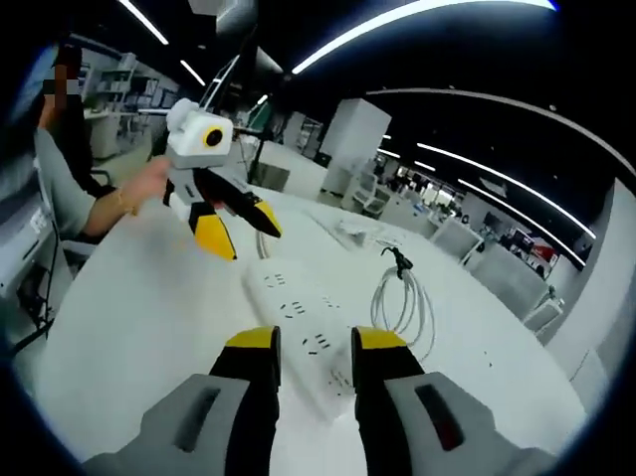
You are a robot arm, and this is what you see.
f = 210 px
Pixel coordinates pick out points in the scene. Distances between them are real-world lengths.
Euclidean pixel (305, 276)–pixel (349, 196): 3538 millimetres
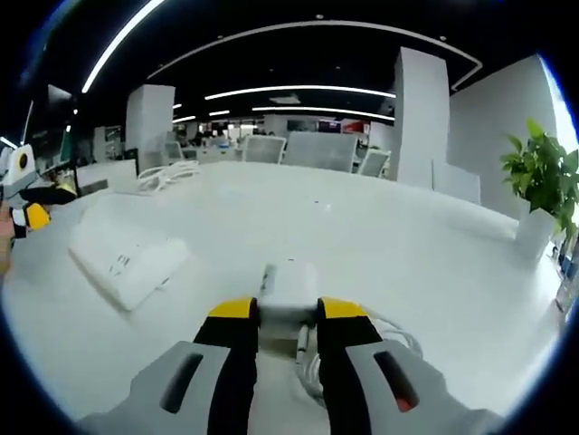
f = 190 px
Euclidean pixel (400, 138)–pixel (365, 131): 2095 millimetres
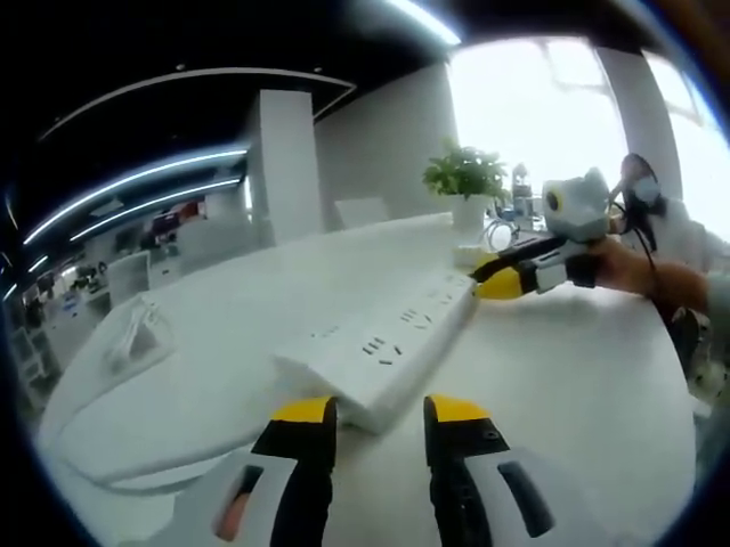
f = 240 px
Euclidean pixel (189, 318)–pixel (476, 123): 2500 millimetres
